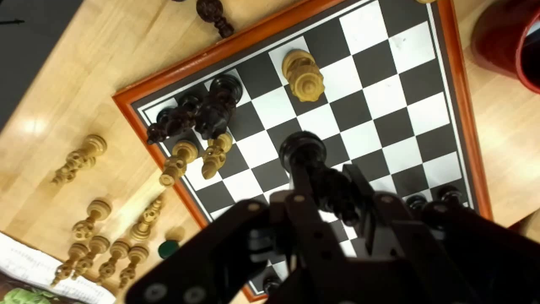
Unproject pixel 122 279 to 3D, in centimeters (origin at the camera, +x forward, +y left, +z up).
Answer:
(43.2, 20.7, -17.8)

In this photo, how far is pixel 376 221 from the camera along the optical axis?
0.392 feet

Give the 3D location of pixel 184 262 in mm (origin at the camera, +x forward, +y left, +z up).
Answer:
(90, 25, -32)

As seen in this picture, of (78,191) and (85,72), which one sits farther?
(78,191)

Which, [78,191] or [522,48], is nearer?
[522,48]

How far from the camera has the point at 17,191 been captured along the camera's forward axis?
0.437 m

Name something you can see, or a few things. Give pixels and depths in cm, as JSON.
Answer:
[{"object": "chess board", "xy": [392, 97], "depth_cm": 34.6}]

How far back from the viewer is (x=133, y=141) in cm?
39.9

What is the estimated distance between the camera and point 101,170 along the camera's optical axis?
419mm

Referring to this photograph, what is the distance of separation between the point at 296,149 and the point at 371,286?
106 mm

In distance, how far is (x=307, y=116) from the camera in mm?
359

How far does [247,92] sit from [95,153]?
0.698 feet

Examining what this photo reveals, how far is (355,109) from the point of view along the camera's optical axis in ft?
1.159

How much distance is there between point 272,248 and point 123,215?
15.56 inches

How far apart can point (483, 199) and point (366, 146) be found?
17.9 centimetres

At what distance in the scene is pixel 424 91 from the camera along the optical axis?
0.343m

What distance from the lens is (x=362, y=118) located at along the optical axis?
358mm

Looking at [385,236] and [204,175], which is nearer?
[385,236]
